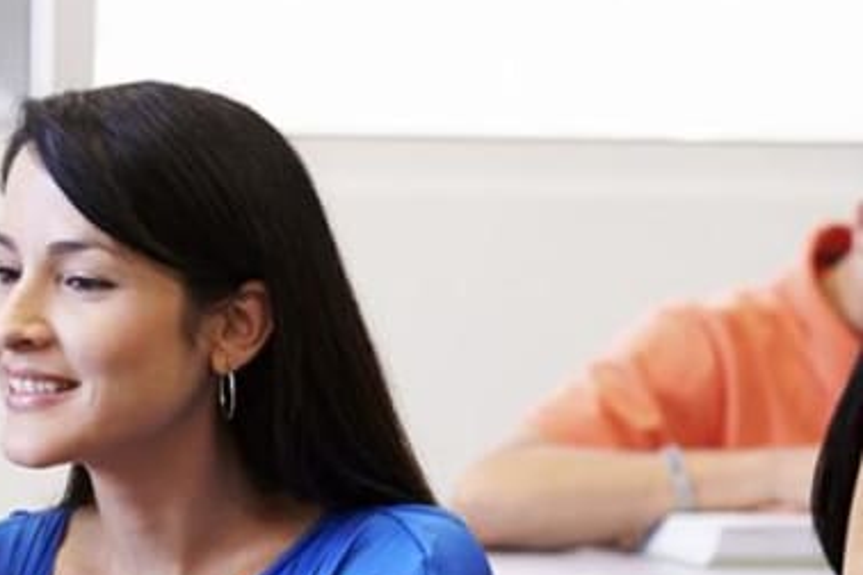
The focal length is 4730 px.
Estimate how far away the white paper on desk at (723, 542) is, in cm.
336.9
